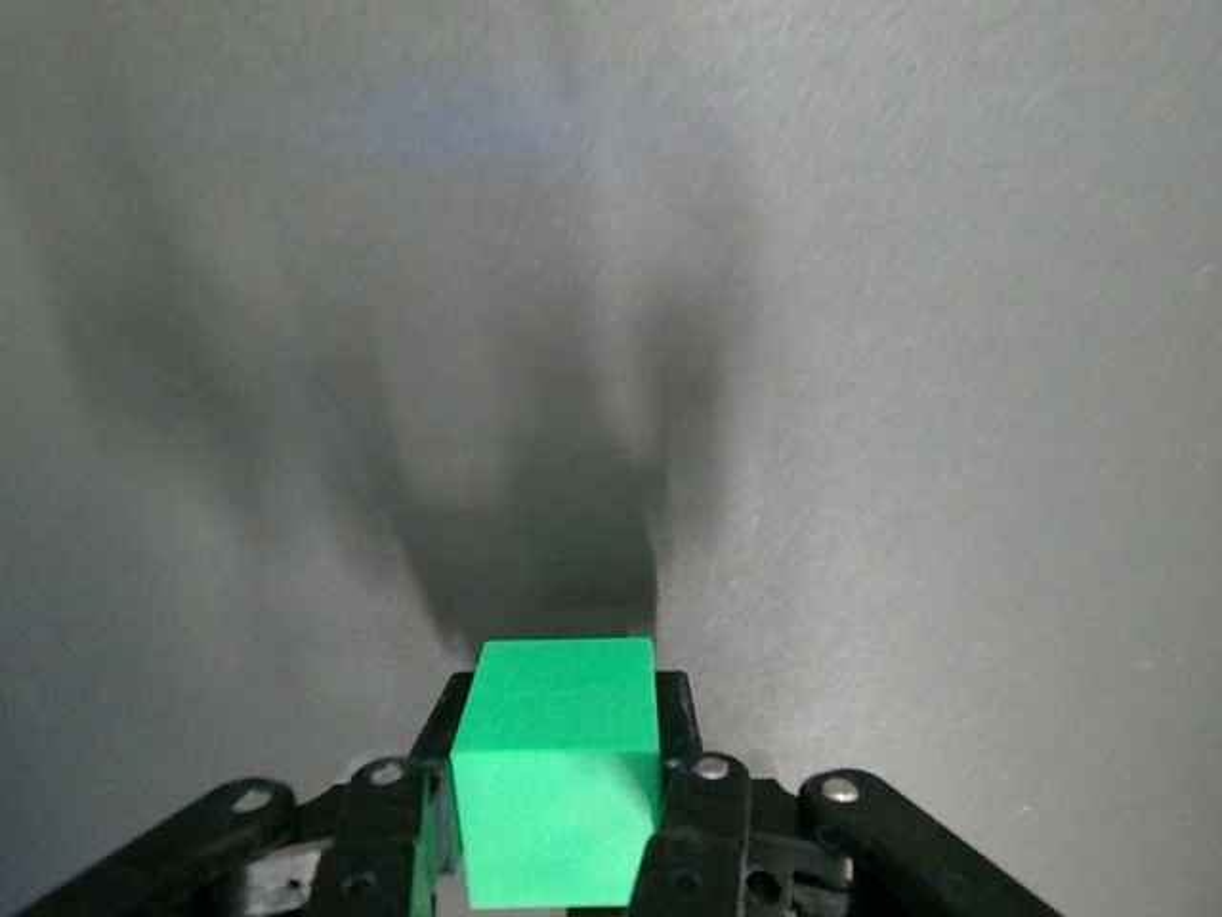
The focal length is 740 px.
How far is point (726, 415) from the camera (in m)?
0.16
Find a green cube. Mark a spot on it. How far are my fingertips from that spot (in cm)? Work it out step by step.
Where the fingertips would meet: at (570, 746), depth ≈ 16.4 cm
Green cube: at (554, 759), depth ≈ 12.1 cm
Forward = object depth - fingertip depth = 12.1 - 16.4 = -4.3 cm
Right of the fingertips ≈ 0.0 cm
Down from the fingertips ≈ -1.4 cm
Straight-line distance = √(forward² + right² + down²) = √((-4.3)² + 0.0² + (-1.4)²) = 4.5 cm
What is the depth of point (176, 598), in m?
0.17
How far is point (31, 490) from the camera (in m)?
0.16
